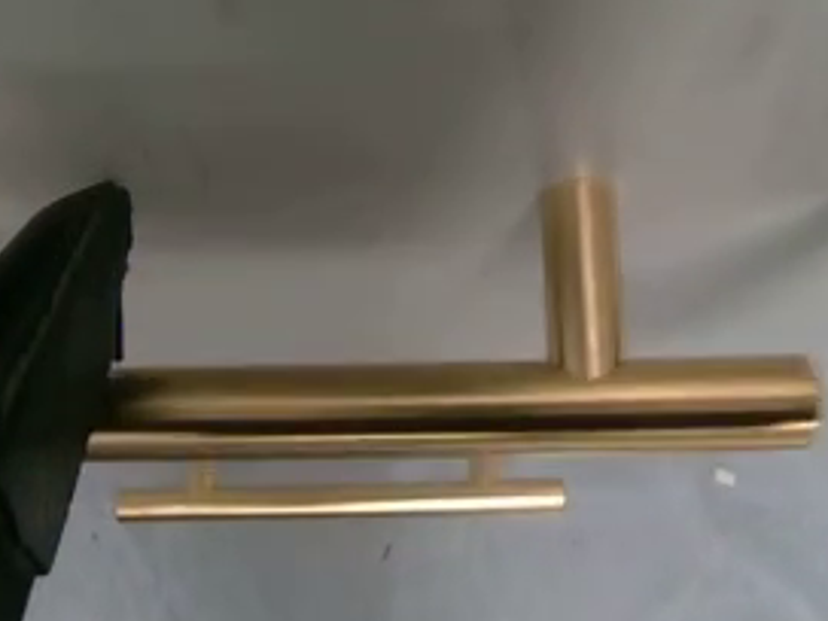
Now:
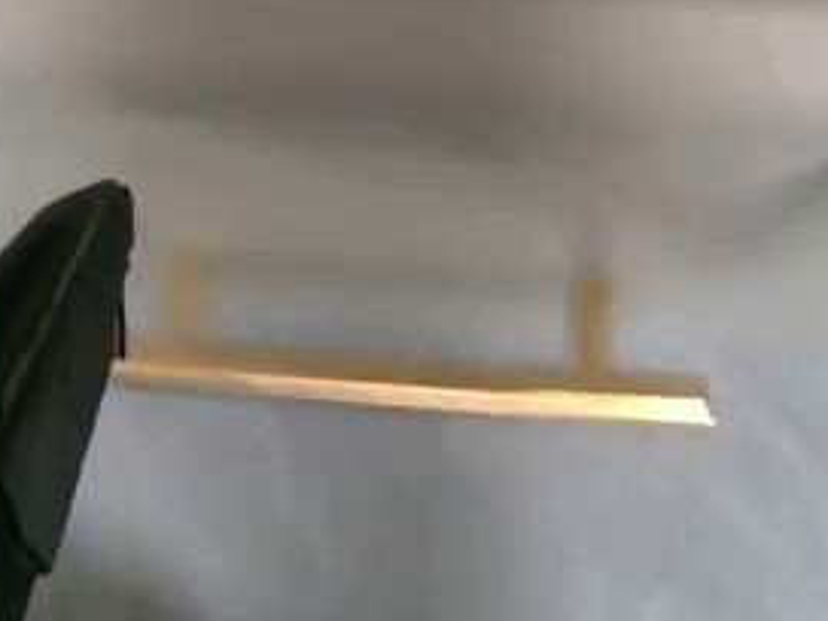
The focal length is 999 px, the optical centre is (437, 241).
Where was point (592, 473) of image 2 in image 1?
out of view
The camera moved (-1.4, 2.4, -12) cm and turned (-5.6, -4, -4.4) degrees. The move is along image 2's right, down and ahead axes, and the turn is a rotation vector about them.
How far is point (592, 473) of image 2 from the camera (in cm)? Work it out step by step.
Same point in image 1: out of view, so can't triangulate
Depth by eye ≈ 62.0 cm
